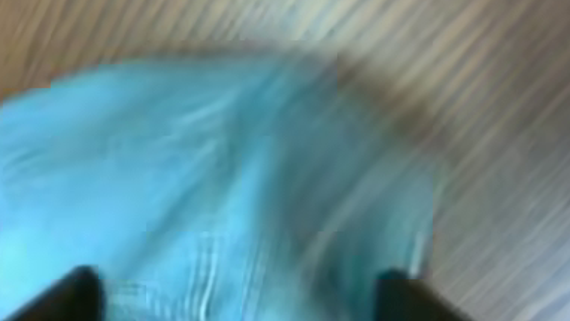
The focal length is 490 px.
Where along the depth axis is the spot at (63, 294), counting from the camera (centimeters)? 7.5
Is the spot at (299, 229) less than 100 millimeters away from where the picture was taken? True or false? false
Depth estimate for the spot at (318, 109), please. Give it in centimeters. 23.3
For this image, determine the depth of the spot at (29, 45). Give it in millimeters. 266
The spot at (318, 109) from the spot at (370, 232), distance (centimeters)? 6.3
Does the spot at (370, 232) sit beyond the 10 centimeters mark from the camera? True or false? true
